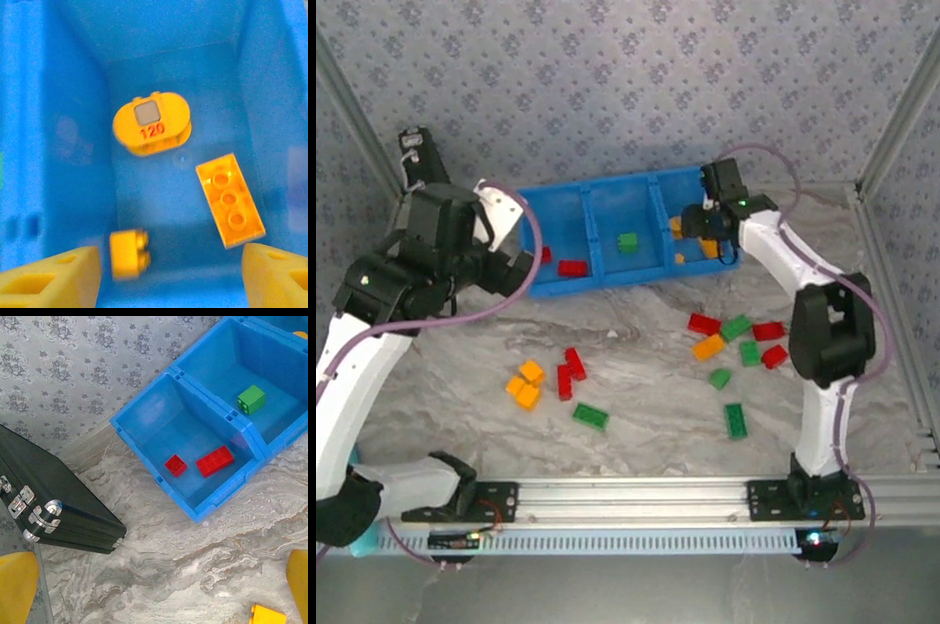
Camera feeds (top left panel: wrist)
- Is the small brick at (129, 252) beyond where the jaws end up after a 5 cm advance along their pointing direction? Answer in JSON.
- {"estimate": true}
- Tell me the sideways distance I'd have to cover to line up with the small brick at (129, 252). Answer in cm. Answer in JSON. Positive means left.
- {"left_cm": 2.9}
- How far ahead of your fingertips is the long brick at (230, 199), counting only the way the gripper faces? Answer in cm. Answer in JSON.
- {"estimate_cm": 9.6}
- Which side would I find the long brick at (230, 199) on relative to my fingers, left or right? Answer in JSON.
- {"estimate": "right"}
